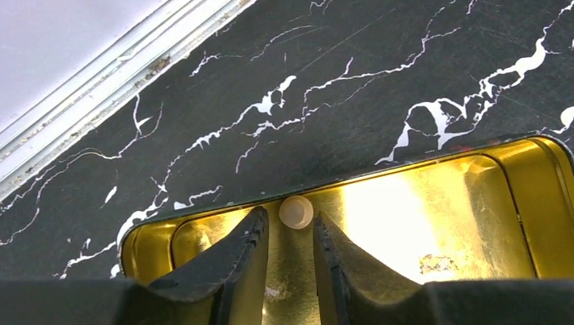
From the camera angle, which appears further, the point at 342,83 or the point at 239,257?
the point at 342,83

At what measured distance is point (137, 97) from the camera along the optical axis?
203 mm

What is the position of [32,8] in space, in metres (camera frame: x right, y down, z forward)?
(-0.141, -0.085, 0.208)

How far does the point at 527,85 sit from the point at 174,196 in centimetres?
19.0

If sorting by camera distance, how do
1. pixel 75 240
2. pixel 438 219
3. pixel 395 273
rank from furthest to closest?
pixel 75 240 → pixel 438 219 → pixel 395 273

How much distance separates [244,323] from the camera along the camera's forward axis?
0.088 m

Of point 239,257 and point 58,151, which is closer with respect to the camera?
point 239,257

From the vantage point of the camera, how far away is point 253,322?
0.341 feet

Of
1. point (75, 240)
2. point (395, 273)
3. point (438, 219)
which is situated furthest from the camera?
point (75, 240)

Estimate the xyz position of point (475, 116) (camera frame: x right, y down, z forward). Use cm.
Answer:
(9.5, -2.3, 18.3)

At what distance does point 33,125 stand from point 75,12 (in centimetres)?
6.8

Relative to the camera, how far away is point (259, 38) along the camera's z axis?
0.201 meters

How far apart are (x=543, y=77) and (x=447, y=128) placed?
5.5 centimetres

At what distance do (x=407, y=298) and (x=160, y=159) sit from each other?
0.582 feet

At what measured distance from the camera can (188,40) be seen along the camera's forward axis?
0.205m

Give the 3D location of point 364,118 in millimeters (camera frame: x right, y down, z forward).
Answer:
(40, -22, 189)

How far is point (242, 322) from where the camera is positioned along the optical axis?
83mm

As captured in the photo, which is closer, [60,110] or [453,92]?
[453,92]

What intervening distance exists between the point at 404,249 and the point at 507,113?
0.086 metres

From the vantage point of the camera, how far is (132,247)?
0.543ft

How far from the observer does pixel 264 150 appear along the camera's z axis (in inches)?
7.54

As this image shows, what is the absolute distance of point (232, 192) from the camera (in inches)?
7.48

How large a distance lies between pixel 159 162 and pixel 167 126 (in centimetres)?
2.0
